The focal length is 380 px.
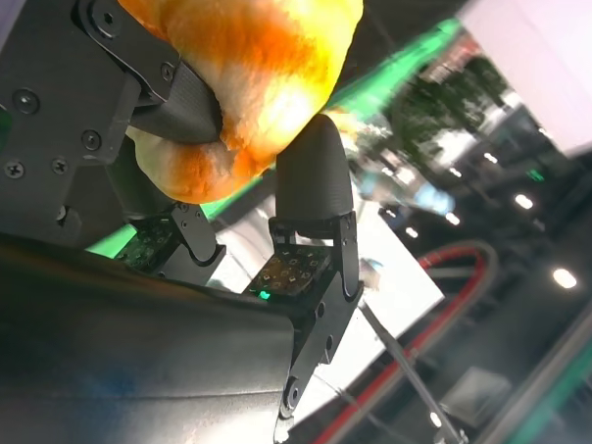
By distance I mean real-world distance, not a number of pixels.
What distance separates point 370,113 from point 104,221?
0.719 m

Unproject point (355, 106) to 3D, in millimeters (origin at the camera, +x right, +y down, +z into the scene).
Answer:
(162, -315, 1037)

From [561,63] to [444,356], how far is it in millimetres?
2637

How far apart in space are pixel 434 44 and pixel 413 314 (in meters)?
1.288

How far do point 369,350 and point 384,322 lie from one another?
0.554 ft

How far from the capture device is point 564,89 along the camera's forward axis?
7.409ft

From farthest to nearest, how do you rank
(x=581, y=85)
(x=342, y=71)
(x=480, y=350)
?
(x=480, y=350) → (x=581, y=85) → (x=342, y=71)

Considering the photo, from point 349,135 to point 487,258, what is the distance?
12.997 ft

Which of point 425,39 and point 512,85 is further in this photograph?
point 512,85

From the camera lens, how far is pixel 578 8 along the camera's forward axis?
196.5 cm

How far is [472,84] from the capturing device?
4249mm

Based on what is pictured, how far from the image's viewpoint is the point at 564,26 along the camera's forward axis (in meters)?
2.059

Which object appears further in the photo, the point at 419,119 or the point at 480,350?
the point at 419,119

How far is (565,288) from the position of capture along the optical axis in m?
3.218

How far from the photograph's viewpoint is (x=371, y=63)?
3.116 ft

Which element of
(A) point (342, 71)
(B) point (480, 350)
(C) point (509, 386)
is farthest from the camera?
(B) point (480, 350)

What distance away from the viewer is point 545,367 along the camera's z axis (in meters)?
2.553

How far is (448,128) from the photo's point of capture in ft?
13.888

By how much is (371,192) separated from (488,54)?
166.8cm

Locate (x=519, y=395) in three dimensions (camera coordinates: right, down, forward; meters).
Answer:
(1.511, 1.172, 2.530)

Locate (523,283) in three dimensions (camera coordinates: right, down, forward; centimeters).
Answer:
(223.5, 60.6, 369.0)

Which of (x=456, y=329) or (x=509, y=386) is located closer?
(x=509, y=386)

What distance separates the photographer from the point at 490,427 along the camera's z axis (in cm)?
253.7
